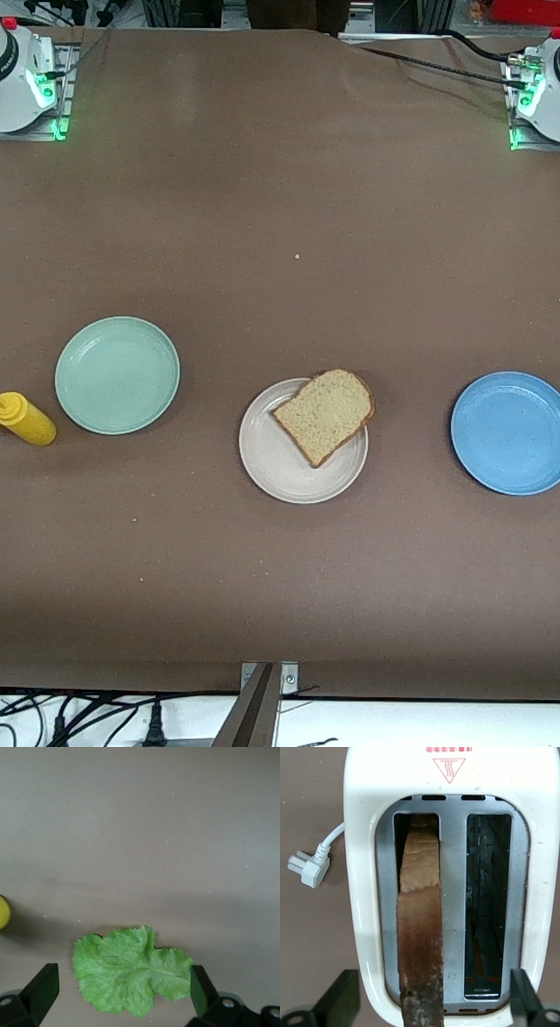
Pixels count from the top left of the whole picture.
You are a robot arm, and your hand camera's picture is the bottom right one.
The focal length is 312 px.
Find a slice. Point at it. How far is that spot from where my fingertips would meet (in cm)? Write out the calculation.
Where the fingertips would meet: at (434, 980), depth ≈ 16.4 cm
Slice: at (419, 931), depth ≈ 12.9 cm
Forward = object depth - fingertip depth = 12.9 - 16.4 = -3.5 cm
Right of the fingertips ≈ -0.4 cm
Down from the fingertips ≈ -3.4 cm
Straight-line distance = √(forward² + right² + down²) = √((-3.5)² + (-0.4)² + (-3.4)²) = 4.9 cm
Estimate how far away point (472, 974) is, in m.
0.216
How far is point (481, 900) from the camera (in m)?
0.220
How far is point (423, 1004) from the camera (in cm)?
13.2
